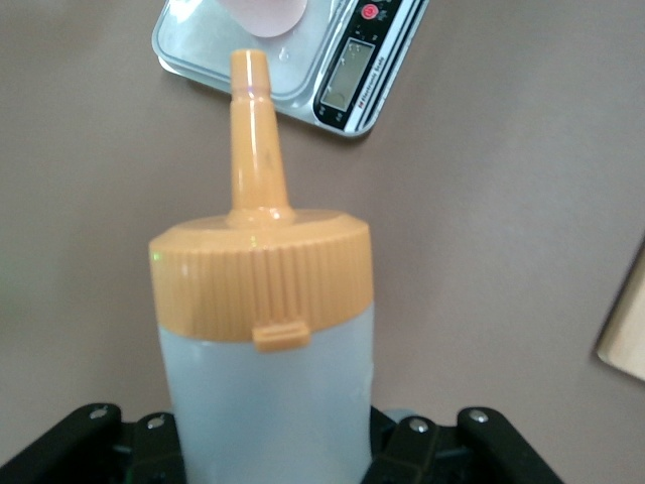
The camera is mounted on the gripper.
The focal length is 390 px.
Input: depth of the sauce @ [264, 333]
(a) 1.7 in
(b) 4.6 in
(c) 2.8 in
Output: (c) 2.8 in
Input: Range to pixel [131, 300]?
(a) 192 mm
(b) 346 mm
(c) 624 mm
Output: (b) 346 mm
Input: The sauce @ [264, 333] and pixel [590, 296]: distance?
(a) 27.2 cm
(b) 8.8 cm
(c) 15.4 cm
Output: (a) 27.2 cm
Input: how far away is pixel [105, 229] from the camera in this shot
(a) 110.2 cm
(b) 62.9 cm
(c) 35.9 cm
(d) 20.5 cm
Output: (c) 35.9 cm
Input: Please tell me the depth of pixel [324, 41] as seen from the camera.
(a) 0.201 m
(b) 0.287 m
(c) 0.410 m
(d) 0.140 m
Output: (b) 0.287 m
